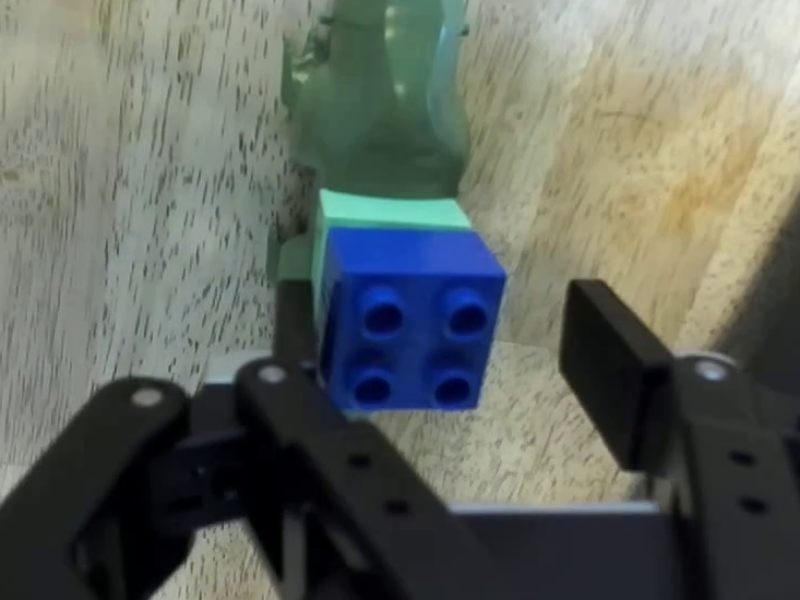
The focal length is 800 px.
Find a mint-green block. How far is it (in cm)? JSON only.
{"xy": [344, 210], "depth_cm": 17.5}
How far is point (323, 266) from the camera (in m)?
0.168
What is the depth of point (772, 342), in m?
0.249
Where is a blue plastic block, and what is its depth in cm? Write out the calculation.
Location: (412, 280)
Endpoints: (408, 408), (413, 229)
Size in pixels = √((413 − 408)² + (408 − 229)²) = 179 px
Physical size ≈ 3.6 cm
Distance = focal length × physical size ÷ size in pixels = 800 × 3.6 ÷ 179 = 16.1 cm
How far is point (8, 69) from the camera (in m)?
0.217
